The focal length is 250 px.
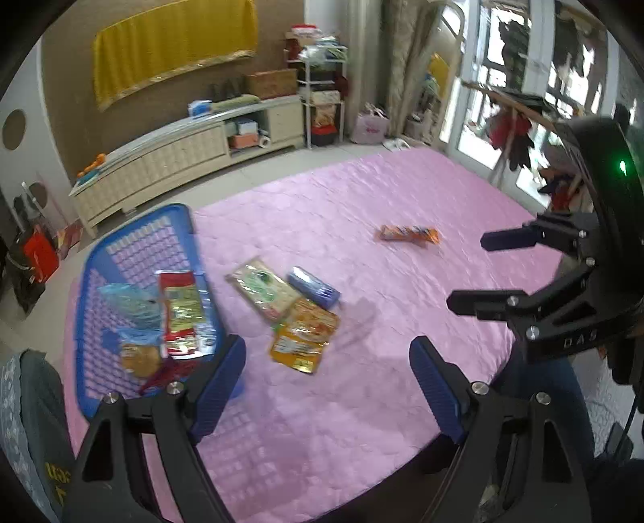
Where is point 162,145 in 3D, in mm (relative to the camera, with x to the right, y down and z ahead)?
(-972, -737, 1078)

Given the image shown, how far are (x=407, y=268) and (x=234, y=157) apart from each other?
4.923ft

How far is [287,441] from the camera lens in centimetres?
21.5

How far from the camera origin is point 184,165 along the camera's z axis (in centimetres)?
126.7

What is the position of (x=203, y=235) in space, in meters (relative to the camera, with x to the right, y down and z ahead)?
(-0.234, -0.067, 0.422)

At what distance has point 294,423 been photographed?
229 mm

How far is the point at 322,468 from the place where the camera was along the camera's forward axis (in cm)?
19.6

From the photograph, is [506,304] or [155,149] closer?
[506,304]

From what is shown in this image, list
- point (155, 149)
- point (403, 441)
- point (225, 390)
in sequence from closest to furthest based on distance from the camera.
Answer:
point (225, 390) → point (403, 441) → point (155, 149)

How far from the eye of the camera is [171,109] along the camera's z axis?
3.878 ft

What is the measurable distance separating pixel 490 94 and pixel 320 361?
31.87 inches

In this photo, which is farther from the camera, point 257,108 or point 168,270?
point 257,108

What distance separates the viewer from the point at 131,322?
0.233 m

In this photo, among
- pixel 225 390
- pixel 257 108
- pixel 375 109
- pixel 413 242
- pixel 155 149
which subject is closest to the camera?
pixel 225 390

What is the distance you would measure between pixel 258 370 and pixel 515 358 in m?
0.348

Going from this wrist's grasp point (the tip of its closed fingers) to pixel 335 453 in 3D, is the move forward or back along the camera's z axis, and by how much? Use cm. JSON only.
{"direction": "forward", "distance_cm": 7.7}

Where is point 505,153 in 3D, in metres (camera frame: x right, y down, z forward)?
(0.716, -0.472, 0.714)

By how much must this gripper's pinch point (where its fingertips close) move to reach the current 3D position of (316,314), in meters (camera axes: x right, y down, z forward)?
(-0.013, 0.021, 0.180)

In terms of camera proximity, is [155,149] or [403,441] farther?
[155,149]

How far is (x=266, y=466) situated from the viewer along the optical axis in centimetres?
19.4

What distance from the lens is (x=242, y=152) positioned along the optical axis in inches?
57.86

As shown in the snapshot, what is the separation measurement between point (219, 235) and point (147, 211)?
124.5 centimetres

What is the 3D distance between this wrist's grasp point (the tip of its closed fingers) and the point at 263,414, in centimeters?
17.6

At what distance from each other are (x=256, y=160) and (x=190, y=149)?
0.490 meters

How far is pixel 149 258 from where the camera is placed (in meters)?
0.298

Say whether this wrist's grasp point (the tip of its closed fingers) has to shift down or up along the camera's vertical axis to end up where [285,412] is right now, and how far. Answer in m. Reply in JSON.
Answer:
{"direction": "down", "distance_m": 0.121}

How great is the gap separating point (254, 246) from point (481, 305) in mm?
361
